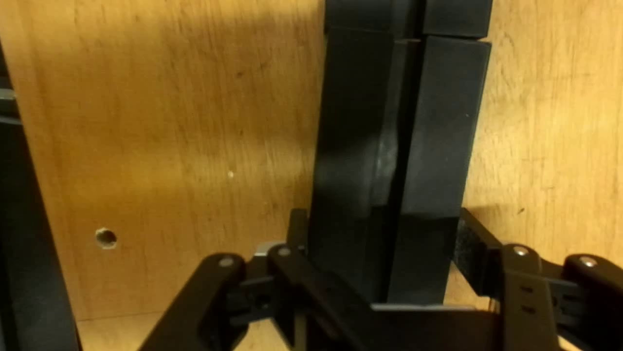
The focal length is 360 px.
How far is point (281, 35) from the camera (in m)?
0.152
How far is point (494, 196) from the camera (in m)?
0.167
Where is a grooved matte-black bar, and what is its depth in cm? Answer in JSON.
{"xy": [455, 60], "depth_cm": 14.3}
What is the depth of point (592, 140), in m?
0.162
